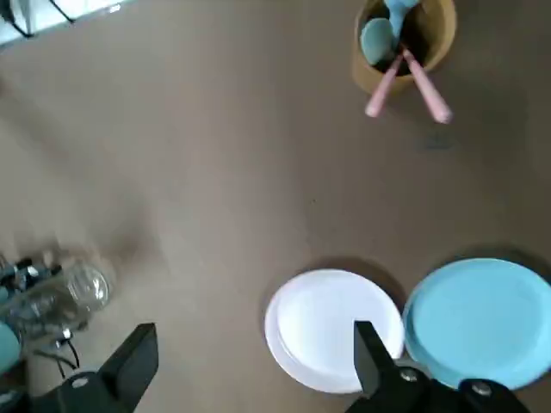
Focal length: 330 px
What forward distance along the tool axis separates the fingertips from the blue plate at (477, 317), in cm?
25.7 cm
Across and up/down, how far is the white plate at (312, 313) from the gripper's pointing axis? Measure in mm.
Right 58 mm and down 129 mm
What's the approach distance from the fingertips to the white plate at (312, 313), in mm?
299 mm
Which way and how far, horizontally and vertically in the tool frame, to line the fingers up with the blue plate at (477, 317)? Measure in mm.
Right 265 mm and down 117 mm
